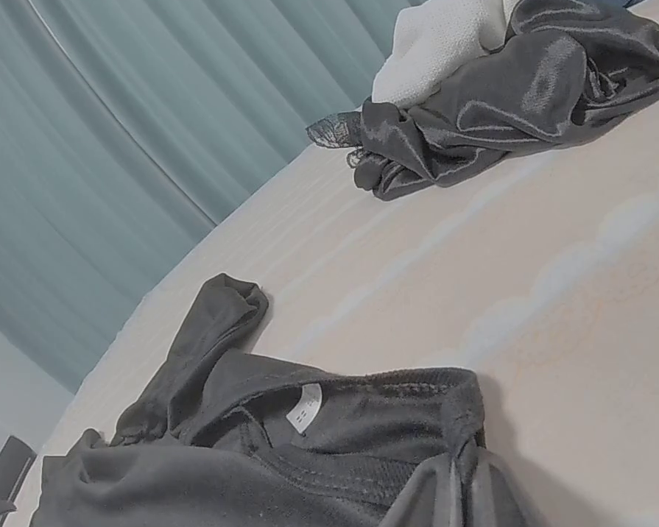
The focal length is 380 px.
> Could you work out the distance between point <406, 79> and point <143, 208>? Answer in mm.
I'd say 1732 mm.
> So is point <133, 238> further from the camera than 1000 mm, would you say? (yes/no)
Yes.
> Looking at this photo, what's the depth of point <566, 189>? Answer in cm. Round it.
Around 13 cm.
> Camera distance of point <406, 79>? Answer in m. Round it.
It's roughly 0.27 m from the lens.
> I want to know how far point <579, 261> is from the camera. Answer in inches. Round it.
Roughly 4 in from the viewpoint.
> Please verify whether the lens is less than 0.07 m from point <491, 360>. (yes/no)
No.
